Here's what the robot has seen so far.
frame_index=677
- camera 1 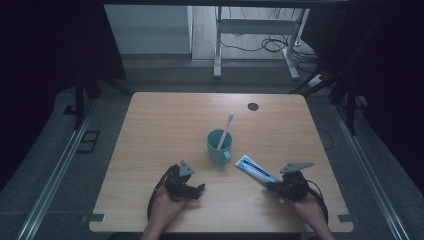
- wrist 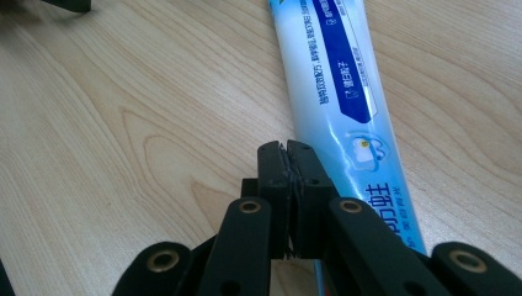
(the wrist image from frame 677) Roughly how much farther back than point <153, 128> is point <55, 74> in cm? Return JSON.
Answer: {"value_cm": 3.5}
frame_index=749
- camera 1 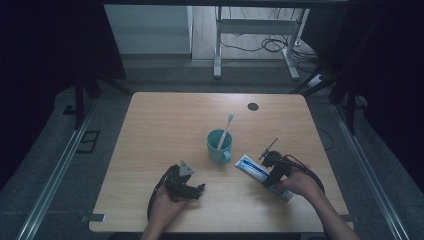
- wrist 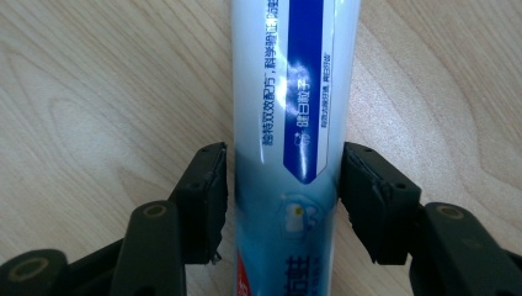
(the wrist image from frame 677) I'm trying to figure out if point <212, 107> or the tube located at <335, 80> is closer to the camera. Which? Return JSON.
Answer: {"value": "tube located at <335, 80>"}
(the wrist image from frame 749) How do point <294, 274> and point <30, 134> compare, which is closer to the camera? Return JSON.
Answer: {"value": "point <294, 274>"}
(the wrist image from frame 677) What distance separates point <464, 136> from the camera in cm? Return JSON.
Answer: {"value_cm": 12.3}
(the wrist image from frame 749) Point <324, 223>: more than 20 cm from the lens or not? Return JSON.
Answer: {"value": false}
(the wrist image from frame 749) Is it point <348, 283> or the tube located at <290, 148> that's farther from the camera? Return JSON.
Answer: {"value": "point <348, 283>"}
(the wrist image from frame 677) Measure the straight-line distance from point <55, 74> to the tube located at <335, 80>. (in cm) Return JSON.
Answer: {"value_cm": 19.7}
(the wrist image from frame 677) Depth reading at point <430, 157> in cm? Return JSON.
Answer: {"value_cm": 12.2}
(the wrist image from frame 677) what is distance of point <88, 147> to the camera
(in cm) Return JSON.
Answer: {"value_cm": 16.1}
